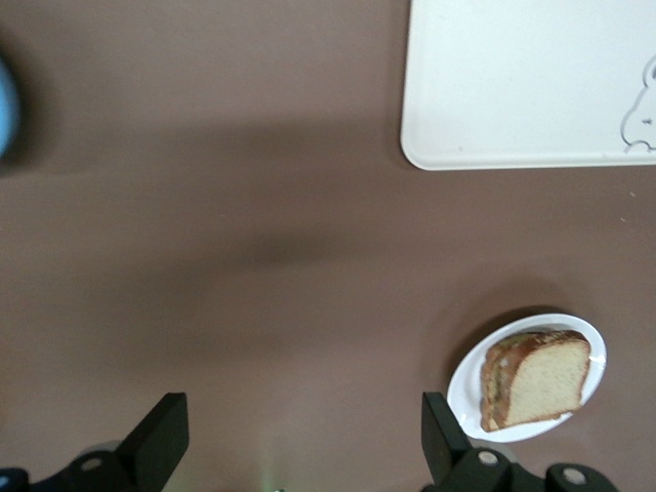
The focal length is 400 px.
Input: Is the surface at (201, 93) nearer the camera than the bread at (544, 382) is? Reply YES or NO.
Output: YES.
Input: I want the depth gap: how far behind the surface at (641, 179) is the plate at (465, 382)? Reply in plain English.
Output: It's 8.1 cm deeper.
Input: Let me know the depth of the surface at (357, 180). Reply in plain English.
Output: It's 40.1 cm away.
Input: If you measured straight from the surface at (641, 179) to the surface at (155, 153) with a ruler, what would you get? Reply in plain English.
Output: Around 52.4 cm.
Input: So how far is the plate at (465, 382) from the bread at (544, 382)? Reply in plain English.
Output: About 9.5 cm.
